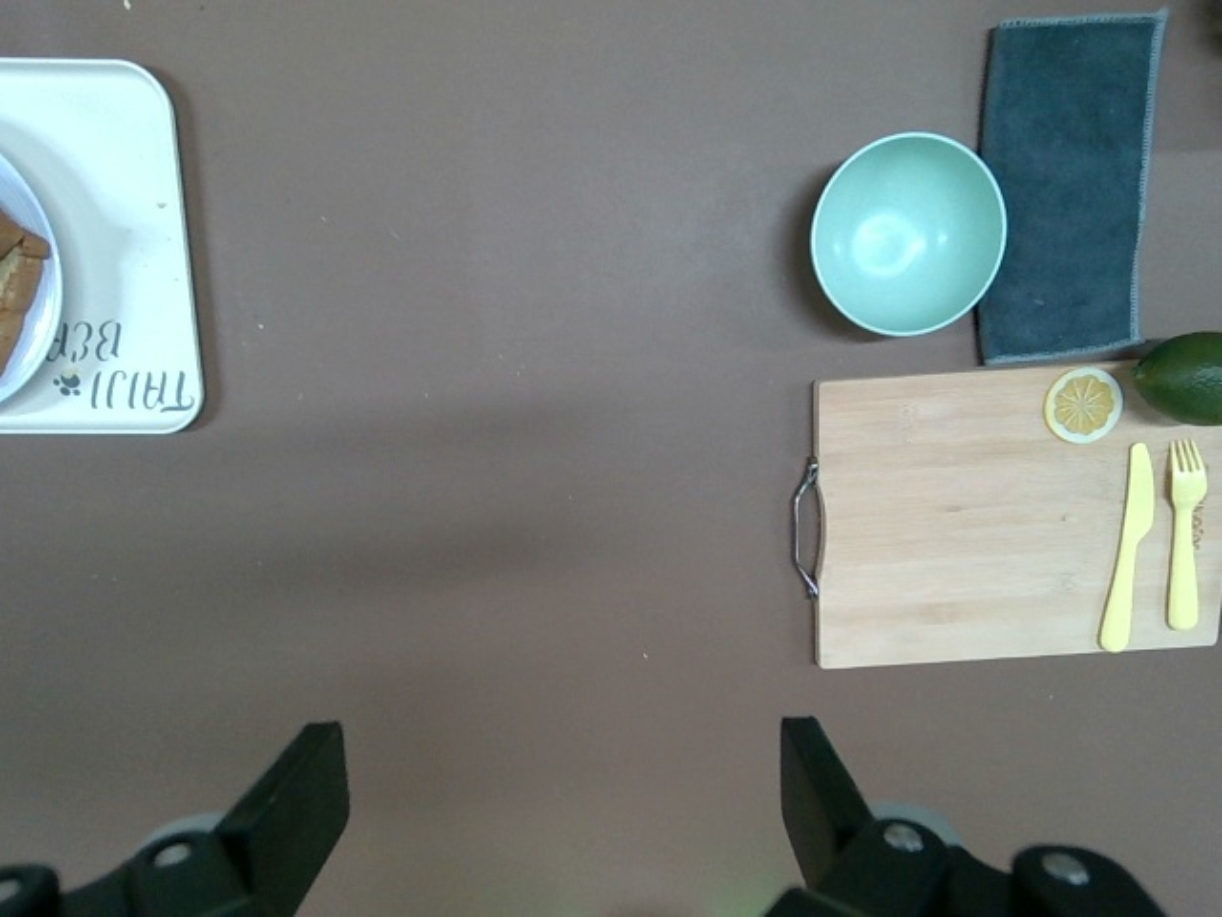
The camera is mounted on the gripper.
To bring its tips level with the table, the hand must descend forty-two centimetres.
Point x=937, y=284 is two centimetres above the table.
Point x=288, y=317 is zero centimetres above the table.
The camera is fifty-seven centimetres above the table.
